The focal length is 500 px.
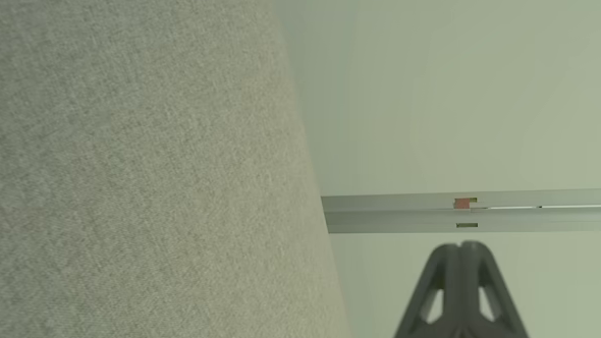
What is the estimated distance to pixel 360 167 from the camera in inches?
29.35

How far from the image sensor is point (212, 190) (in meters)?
0.289

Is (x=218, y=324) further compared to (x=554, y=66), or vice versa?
(x=554, y=66)

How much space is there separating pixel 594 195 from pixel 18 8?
66.4 cm

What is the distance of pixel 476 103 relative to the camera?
2.145ft

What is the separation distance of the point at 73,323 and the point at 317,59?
558 mm

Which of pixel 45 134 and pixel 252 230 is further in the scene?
pixel 252 230

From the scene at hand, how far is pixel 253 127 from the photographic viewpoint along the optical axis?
0.341 metres

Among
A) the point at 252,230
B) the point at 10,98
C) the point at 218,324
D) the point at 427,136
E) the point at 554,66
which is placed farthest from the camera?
the point at 427,136

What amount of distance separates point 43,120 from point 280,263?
198 millimetres

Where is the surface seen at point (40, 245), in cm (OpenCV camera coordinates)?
(-8.6, 2.7, 19.3)

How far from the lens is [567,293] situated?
68.4cm

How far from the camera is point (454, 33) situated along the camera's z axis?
2.095ft

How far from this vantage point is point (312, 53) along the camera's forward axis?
70.9 centimetres

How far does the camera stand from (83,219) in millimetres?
210

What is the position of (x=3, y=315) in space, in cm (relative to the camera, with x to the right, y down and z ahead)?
(-9.2, 4.7, 17.9)

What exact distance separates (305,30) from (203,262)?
488 millimetres

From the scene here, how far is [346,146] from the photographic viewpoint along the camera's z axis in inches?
29.15

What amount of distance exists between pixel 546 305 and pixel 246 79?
608 mm

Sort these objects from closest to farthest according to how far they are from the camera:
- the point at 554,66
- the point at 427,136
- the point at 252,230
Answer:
the point at 252,230 < the point at 554,66 < the point at 427,136

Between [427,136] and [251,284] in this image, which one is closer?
[251,284]

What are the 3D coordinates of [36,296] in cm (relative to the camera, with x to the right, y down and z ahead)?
(-8.7, 4.4, 19.0)
